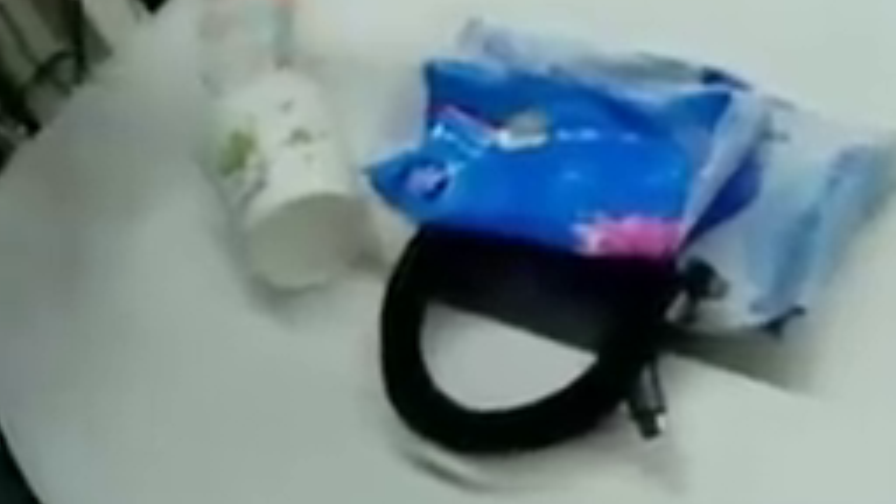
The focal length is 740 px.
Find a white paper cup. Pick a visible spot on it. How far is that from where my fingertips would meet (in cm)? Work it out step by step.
Where the fingertips would meet: at (513, 497), depth ≈ 12.8 cm
White paper cup: at (285, 176), depth ≈ 29.9 cm
Ahead = object depth - fingertip depth = 29.9 - 12.8 = 17.1 cm
Right of the fingertips ≈ -7.9 cm
Down from the fingertips ≈ -6.3 cm
Straight-line distance = √(ahead² + right² + down²) = √(17.1² + (-7.9)² + (-6.3)²) = 19.9 cm
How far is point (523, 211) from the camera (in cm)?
26.0
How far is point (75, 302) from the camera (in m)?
0.39
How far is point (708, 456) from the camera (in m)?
0.22
